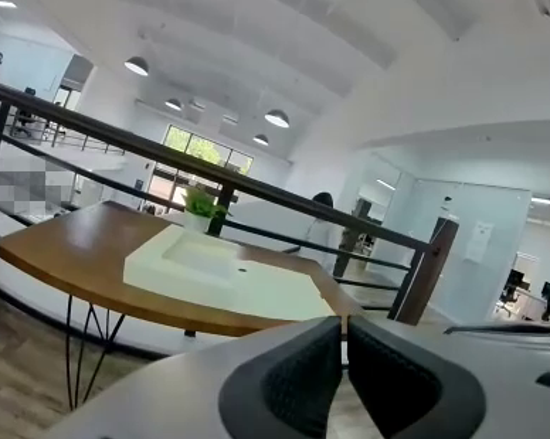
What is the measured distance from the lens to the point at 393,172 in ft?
13.080

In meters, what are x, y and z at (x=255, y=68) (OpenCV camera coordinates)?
(-0.595, -3.285, 4.280)

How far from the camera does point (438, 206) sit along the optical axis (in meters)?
3.269

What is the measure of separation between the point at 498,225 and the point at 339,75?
4017 mm

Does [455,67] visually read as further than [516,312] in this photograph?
No

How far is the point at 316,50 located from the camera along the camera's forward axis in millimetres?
3211

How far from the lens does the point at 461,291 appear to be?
2.413 m

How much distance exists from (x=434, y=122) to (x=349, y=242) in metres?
1.867

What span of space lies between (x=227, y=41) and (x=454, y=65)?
4.085m

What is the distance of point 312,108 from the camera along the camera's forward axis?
509.2 centimetres

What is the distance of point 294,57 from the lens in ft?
11.798

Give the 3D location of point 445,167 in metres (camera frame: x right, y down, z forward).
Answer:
(3.098, -0.996, 3.058)

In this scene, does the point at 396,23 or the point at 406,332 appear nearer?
the point at 406,332

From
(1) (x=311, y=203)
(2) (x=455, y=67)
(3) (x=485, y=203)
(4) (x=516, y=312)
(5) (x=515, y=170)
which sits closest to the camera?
(1) (x=311, y=203)

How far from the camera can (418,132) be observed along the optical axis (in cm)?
197.9

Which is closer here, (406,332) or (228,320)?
(406,332)

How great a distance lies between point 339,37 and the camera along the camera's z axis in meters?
2.728

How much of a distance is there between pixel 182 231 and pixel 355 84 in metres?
4.459

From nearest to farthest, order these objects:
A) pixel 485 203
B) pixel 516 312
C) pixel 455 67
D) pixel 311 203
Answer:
pixel 311 203, pixel 455 67, pixel 485 203, pixel 516 312

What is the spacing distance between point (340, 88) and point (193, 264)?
469.2 cm

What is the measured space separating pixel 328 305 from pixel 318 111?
551.5 centimetres

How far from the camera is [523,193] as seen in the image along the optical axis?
69.10 inches

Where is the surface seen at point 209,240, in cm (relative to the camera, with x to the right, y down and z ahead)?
(-22.1, 6.8, 74.1)
